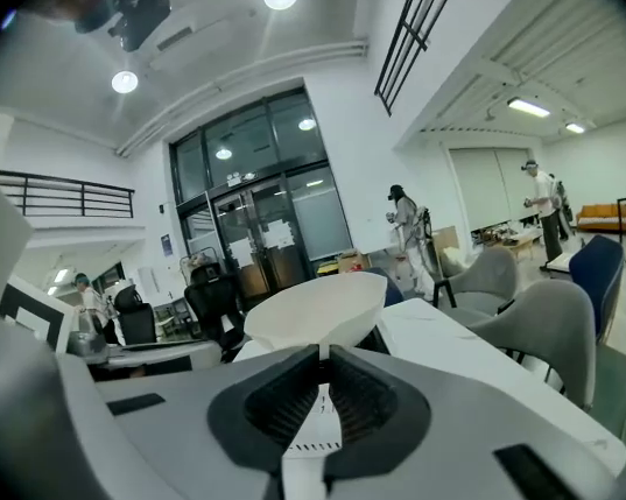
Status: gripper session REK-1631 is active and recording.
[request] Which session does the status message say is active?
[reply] The active session is REK-1631.
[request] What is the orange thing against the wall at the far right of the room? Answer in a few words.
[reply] An orange sofa
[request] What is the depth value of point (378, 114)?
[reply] 262 cm.
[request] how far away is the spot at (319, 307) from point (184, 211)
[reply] 423 cm.
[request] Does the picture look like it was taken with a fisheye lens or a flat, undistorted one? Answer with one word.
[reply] Fisheye
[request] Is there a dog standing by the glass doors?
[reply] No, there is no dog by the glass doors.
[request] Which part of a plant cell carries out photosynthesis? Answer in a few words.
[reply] The chloroplast
